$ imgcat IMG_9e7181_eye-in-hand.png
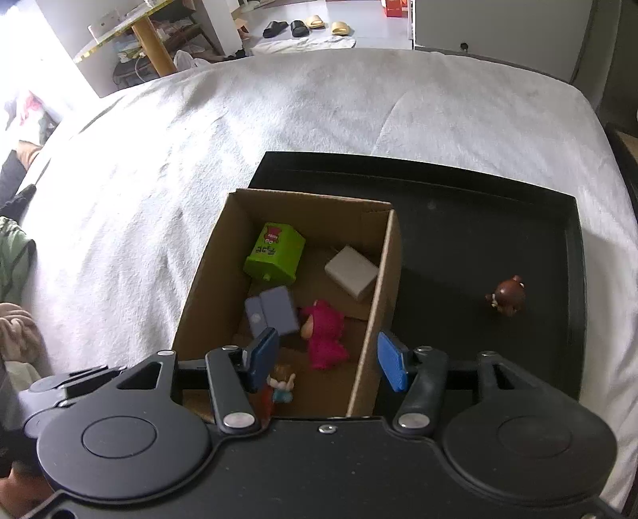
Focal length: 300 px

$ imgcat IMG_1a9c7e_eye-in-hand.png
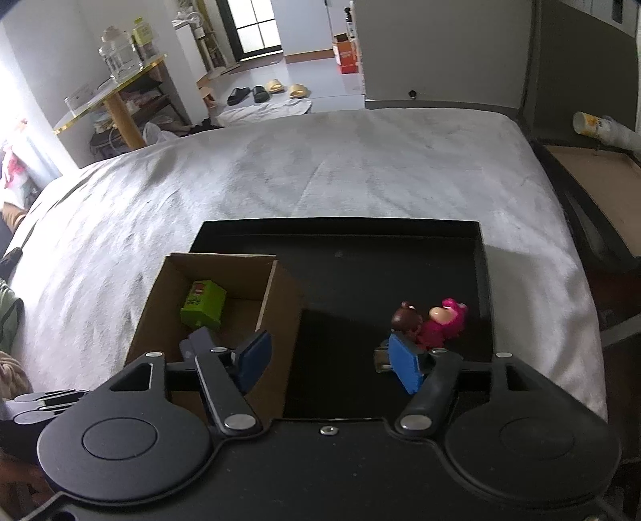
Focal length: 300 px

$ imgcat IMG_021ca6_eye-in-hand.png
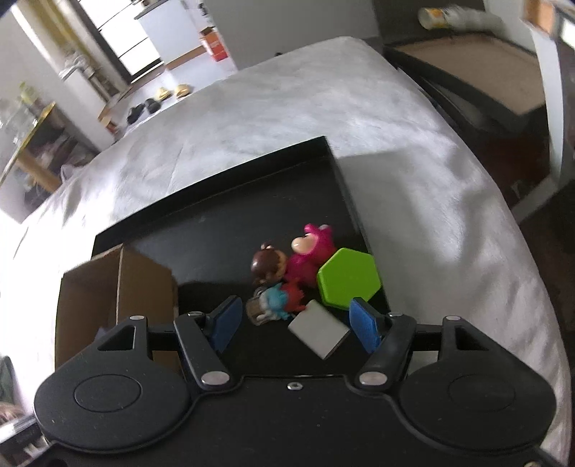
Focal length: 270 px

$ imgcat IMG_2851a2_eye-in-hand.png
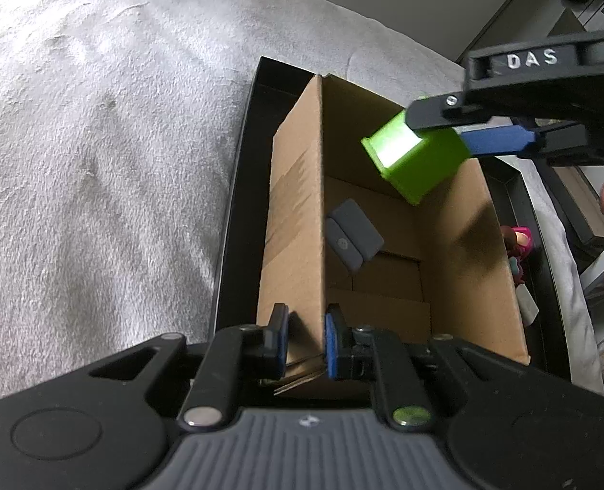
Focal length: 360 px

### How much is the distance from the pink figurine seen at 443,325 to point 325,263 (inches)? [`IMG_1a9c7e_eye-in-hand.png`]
6.9 in

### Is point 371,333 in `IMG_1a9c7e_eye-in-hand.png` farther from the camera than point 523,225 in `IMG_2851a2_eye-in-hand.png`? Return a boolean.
false

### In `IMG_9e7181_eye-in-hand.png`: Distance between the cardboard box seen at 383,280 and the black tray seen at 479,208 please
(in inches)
7.7 in

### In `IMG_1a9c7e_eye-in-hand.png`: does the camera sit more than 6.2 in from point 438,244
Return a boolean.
true

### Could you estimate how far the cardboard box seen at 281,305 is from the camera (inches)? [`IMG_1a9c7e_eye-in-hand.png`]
11.3 in

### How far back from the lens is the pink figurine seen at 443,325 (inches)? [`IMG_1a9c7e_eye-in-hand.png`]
11.7 in

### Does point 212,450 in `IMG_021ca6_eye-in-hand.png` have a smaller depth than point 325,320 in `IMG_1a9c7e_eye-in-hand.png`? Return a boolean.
true

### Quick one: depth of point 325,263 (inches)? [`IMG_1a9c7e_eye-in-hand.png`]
15.6 in

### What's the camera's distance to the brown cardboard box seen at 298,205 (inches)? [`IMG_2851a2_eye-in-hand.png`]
7.6 in

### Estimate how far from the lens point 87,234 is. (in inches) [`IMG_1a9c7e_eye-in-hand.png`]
23.3 in

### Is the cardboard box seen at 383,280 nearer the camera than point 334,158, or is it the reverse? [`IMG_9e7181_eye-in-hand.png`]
the cardboard box seen at 383,280

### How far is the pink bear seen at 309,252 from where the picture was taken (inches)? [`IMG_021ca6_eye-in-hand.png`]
9.9 in

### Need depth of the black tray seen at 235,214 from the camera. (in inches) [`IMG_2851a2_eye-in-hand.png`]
9.8 in

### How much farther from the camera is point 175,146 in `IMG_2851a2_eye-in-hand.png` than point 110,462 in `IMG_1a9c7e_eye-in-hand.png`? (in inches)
9.3 in

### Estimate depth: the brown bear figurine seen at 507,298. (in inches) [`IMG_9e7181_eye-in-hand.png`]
9.6 in

